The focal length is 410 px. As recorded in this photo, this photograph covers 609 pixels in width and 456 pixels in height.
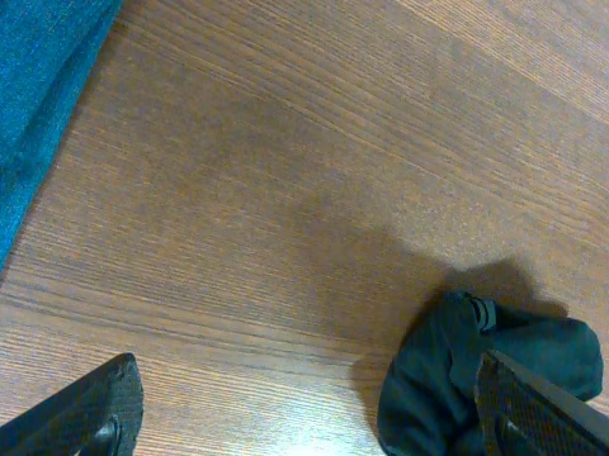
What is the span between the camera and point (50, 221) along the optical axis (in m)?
0.23

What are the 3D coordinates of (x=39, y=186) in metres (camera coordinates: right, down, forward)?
(-0.147, -0.023, 0.230)

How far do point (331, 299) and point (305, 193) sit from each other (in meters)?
0.08

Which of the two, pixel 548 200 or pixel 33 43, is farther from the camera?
pixel 548 200

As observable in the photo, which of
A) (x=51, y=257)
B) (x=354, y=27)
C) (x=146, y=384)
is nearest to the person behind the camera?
(x=51, y=257)

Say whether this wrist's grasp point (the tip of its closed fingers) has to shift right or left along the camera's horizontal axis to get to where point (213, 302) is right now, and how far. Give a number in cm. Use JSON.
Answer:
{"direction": "left", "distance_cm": 5.9}

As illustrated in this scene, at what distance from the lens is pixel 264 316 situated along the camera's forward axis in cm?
27.5

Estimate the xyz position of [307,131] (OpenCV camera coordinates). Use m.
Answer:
(0.002, -0.065, 0.277)

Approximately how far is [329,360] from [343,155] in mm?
145

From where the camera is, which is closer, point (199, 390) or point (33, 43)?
point (33, 43)

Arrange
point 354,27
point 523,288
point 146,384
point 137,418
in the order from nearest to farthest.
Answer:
point 137,418 < point 146,384 < point 354,27 < point 523,288

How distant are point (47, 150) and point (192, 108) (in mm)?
82

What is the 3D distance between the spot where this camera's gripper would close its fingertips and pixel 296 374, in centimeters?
20.1

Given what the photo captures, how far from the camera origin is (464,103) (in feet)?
1.03

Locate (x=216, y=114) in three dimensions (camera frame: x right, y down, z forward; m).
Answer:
(-0.055, -0.071, 0.257)

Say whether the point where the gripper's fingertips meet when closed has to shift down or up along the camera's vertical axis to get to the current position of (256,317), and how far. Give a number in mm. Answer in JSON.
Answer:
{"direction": "down", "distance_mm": 25}

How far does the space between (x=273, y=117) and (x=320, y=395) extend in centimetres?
19.5

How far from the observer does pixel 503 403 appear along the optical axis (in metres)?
0.08

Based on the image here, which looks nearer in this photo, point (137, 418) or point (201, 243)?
point (137, 418)

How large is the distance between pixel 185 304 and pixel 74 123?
12.3 cm

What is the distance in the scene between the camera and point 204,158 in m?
0.26

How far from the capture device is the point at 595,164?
36.1 centimetres

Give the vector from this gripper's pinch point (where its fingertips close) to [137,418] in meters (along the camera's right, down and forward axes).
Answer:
(-0.039, 0.010, 0.000)

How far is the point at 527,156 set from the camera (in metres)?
0.34

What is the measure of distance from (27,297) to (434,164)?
0.915 ft

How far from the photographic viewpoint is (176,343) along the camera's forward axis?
259 mm

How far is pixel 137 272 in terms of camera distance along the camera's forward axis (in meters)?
0.25
